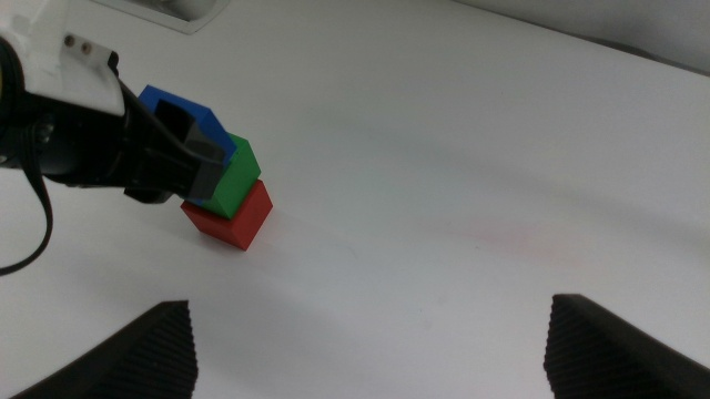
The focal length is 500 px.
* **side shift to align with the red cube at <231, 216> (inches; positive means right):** -4.3
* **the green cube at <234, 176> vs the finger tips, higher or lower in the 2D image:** higher
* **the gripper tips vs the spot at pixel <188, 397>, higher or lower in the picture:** higher
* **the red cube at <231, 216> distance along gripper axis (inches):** 11.3
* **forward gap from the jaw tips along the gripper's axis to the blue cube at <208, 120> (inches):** 9.3
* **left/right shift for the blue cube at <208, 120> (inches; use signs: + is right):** -4.2
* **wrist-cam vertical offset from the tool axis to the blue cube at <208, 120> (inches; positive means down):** -0.3
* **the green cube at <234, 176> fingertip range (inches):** 11.9
